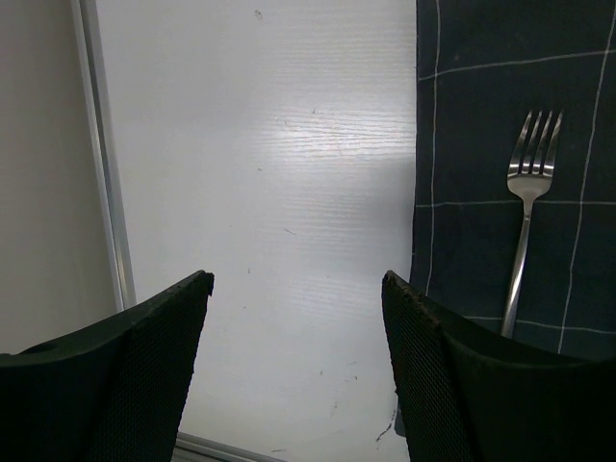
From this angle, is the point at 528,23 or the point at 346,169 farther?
the point at 346,169

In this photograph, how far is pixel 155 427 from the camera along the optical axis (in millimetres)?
100

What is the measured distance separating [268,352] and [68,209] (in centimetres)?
25.0

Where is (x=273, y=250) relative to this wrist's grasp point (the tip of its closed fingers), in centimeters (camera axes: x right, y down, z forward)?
(-2.4, -0.3, 18.0)

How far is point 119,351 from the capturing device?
0.081 m

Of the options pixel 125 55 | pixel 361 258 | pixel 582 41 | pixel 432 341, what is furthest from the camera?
pixel 125 55

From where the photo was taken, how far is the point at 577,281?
0.838ft

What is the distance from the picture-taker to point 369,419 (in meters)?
0.341

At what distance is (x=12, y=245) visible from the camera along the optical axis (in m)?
0.339

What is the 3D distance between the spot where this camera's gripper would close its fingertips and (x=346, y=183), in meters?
0.159

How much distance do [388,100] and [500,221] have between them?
11.6 centimetres

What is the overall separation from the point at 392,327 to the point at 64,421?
0.098m

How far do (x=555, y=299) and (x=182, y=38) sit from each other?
13.76 inches

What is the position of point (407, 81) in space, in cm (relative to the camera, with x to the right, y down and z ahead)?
(6.9, -10.7, 26.2)

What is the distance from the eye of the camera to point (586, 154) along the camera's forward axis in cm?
23.7

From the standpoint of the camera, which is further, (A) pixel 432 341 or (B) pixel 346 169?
(B) pixel 346 169

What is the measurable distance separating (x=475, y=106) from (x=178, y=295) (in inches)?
8.94

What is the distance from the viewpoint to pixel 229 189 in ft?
1.079

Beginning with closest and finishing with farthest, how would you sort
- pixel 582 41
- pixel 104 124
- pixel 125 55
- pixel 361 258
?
pixel 582 41 → pixel 361 258 → pixel 125 55 → pixel 104 124

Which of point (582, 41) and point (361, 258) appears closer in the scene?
point (582, 41)

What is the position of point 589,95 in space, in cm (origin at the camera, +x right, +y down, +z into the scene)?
(17.3, -8.5, 22.9)

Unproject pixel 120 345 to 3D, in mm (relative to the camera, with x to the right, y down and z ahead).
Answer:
(-41, 24, 82)

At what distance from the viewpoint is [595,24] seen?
0.722ft

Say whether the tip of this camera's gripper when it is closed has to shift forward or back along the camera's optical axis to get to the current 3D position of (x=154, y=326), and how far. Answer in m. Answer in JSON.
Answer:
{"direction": "back", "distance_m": 0.050}

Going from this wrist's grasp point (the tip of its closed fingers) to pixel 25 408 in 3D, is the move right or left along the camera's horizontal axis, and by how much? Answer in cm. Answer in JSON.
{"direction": "left", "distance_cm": 3.6}

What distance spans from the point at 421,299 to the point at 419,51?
0.207 m

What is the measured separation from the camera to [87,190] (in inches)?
15.12
